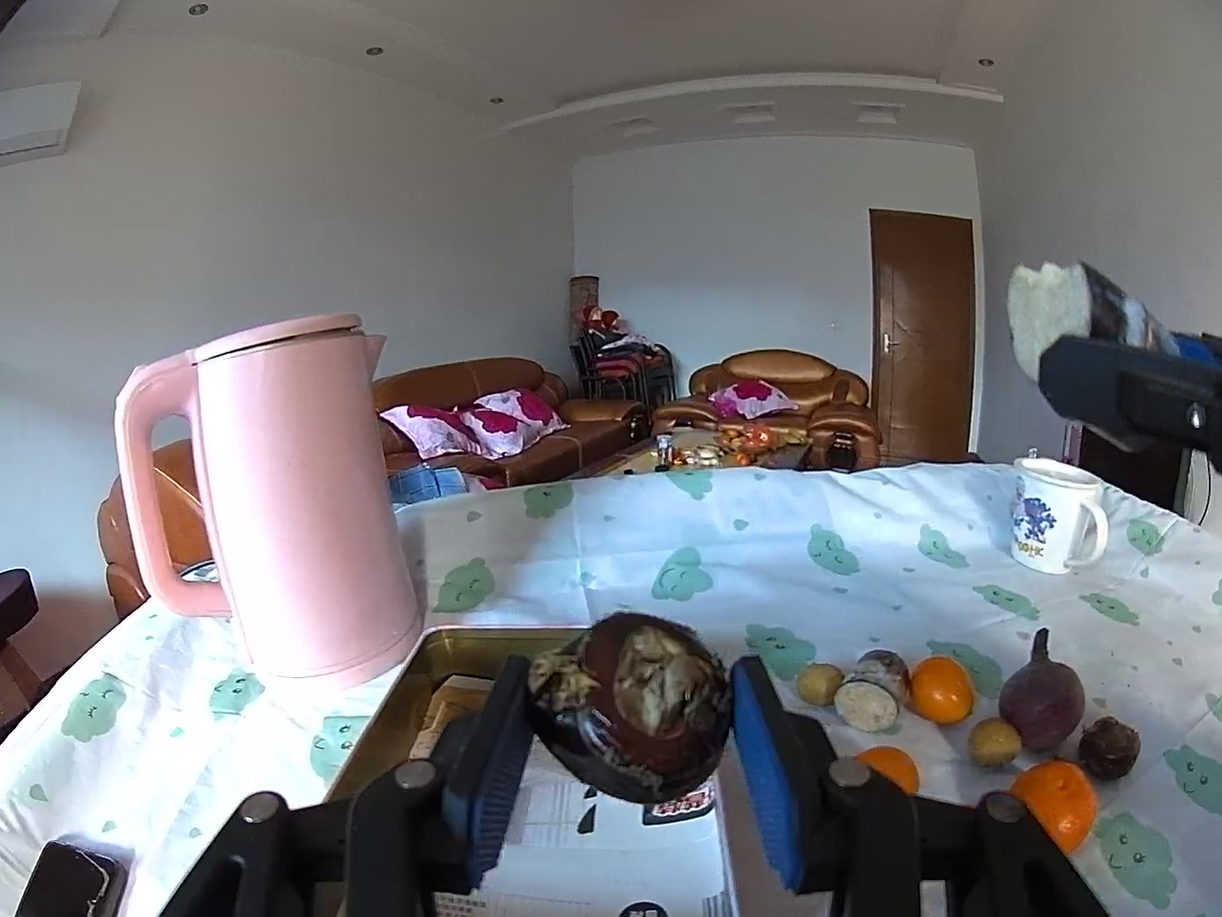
For the dark round fruit @ (x=630, y=704), the stationary target, which direction must the printed mug be moved horizontally in the image?
Answer:
Left
i need to know: does the printed mug go farther from the camera or closer to the camera when it's moved to the dark round fruit @ (x=630, y=704)?
Answer:
Closer
Is the dark round fruit @ (x=630, y=704) narrow enough for the fingers, given they open to 5 cm? Write 1 for yes and 0 for no.
Answer:
1
